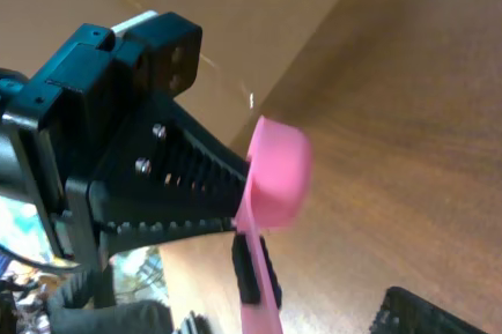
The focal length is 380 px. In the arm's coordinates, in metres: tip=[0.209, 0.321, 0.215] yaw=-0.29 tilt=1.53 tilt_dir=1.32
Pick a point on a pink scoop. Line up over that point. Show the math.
Pink scoop: pixel (280, 156)
Going straight down, the gripper lands: below the image
Gap right in the image ≈ 0.027 m
Gap up in the image ≈ 0.062 m
Image right, in the arm's axes = (cos(yaw), sin(yaw)) = (cos(-0.29), sin(-0.29)) = (0.958, -0.286)
Image up, in the arm's axes = (-sin(yaw), cos(yaw)) = (0.286, 0.958)
Move = gap right × image right + gap up × image up = 0.027 × (0.958, -0.286) + 0.062 × (0.286, 0.958) = (0.044, 0.052) m
New position = tip + move = (0.209, 0.321) + (0.044, 0.052) = (0.253, 0.373) m
Distance to move = √(0.044² + 0.052²) = 0.068 m
Lined up before the move (within 0.02 m)? 0.068 ≥ 0.02, so no
